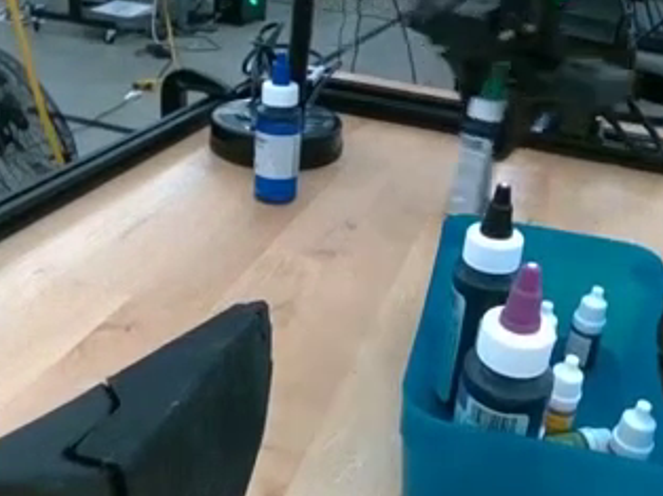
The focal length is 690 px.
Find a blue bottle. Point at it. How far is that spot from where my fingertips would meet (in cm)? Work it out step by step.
Where the fingertips would meet: pixel (460, 314), depth ≈ 11.0 cm
Blue bottle: pixel (279, 100), depth ≈ 53.0 cm
Ahead = object depth − fingertip depth = 53.0 − 11.0 = 42.0 cm
Right of the fingertips ≈ -10.1 cm
Down from the fingertips ≈ -9.2 cm
Distance = √(ahead² + right² + down²) = √(42.0² + (-10.1)² + (-9.2)²) = 44.2 cm
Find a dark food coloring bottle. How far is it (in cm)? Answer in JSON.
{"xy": [505, 374], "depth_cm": 27.6}
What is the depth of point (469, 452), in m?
0.268
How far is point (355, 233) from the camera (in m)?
0.537
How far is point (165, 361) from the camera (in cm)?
8.1
